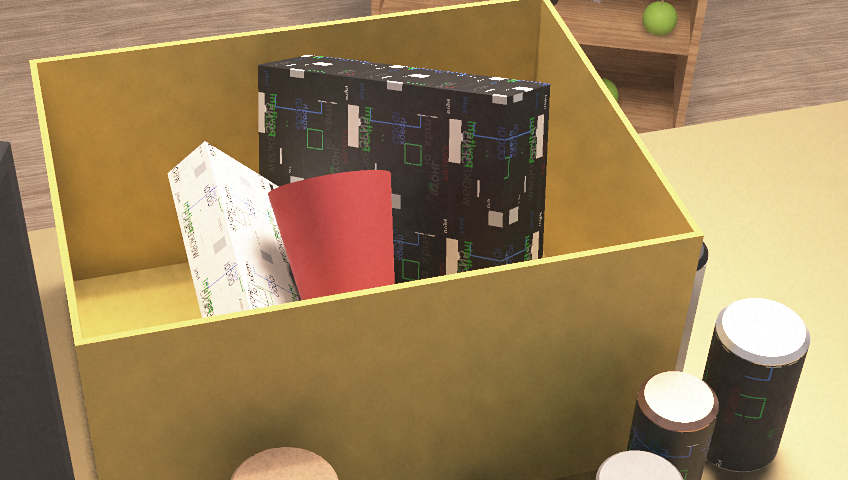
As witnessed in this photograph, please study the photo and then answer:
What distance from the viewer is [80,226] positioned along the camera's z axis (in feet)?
3.817

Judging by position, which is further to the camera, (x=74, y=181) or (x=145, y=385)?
(x=74, y=181)

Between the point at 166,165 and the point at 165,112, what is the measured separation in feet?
0.169

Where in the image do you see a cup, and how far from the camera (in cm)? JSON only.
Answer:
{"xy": [337, 231], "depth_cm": 92.4}

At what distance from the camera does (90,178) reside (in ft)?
3.726

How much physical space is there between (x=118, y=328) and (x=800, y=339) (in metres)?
0.527

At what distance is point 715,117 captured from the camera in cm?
284.4

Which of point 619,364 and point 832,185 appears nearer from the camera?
point 619,364

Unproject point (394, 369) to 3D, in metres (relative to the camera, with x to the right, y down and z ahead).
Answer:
(-0.019, 0.083, 0.936)

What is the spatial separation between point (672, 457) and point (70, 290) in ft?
1.306

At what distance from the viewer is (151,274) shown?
1.208 metres

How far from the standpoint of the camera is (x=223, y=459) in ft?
3.100

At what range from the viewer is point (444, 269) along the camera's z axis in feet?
3.312

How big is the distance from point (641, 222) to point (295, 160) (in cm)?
25.4

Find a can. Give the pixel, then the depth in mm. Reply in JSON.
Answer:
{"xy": [753, 380], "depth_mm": 1006}

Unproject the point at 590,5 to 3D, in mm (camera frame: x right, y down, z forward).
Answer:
(312, -439, 2719)

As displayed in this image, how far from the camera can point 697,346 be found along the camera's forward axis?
1.171m

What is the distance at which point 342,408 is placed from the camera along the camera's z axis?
94.6 centimetres

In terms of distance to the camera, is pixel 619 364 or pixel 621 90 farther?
pixel 621 90
